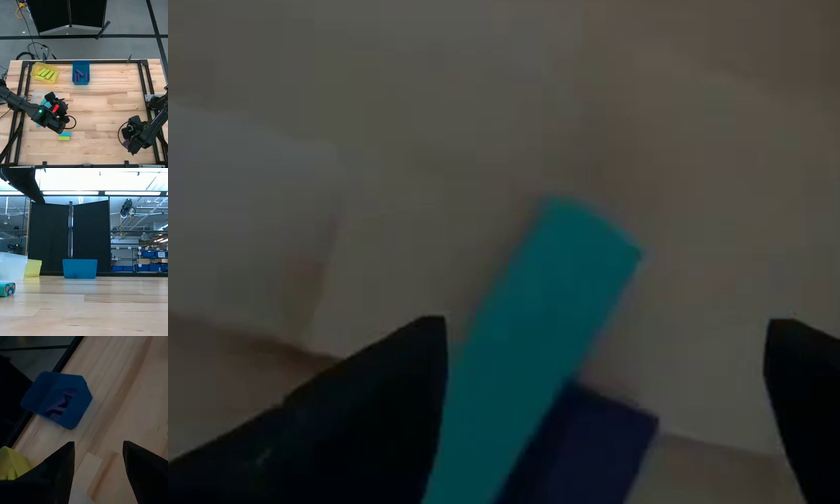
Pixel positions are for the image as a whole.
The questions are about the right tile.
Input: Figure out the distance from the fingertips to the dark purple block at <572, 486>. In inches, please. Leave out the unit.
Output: 2.3
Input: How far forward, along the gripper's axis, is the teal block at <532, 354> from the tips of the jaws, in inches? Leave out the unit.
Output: 1.2
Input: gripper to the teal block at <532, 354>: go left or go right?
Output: left
